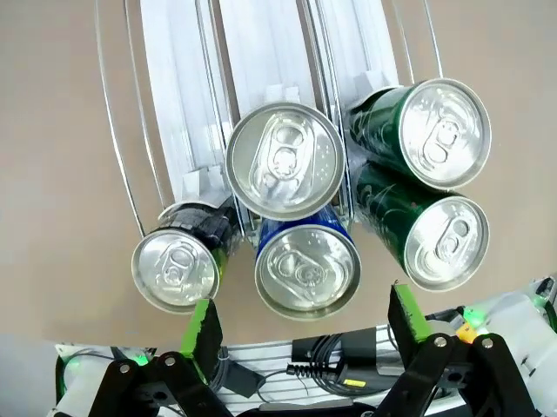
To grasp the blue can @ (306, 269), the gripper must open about 0.05 m.
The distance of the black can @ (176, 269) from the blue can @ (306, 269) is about 0.07 m.
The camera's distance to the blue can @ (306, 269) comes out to 0.15 m.
